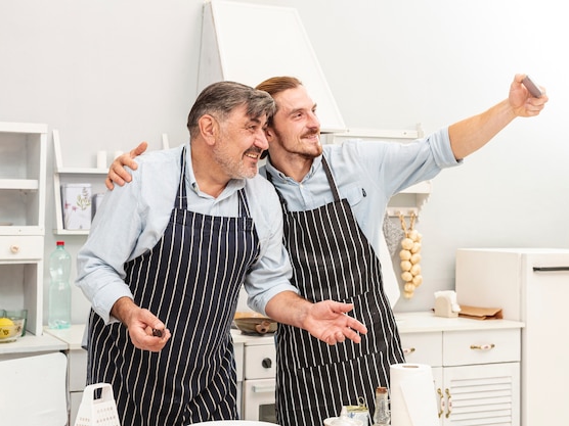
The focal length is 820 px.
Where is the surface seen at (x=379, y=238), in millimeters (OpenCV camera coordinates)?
(287, 77, 2472)

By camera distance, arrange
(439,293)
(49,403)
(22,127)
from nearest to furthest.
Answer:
(49,403), (22,127), (439,293)

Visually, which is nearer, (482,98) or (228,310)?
(228,310)

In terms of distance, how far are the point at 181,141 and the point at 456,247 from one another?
1584 mm

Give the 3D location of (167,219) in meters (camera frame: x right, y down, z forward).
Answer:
(-0.30, 0.02, 2.06)

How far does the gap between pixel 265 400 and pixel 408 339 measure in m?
0.70

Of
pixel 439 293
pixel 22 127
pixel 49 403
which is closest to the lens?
pixel 49 403

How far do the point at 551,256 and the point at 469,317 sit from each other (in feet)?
1.53

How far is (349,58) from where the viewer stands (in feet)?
13.2

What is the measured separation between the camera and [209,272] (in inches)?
81.8

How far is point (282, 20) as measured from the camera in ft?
12.0

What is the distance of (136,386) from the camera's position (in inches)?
82.5

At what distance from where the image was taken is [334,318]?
190 centimetres

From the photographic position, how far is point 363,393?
7.46 ft

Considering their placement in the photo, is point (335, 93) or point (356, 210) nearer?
point (356, 210)

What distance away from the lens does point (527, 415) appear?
3644mm

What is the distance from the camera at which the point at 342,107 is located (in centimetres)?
401

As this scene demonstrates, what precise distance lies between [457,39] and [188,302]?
273 cm

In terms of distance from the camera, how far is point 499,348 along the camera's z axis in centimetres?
361

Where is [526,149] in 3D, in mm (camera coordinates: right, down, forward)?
(1309, -343, 4415)

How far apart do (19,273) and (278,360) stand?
1439 mm

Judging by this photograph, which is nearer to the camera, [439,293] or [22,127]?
[22,127]

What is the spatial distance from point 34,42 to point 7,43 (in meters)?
0.11
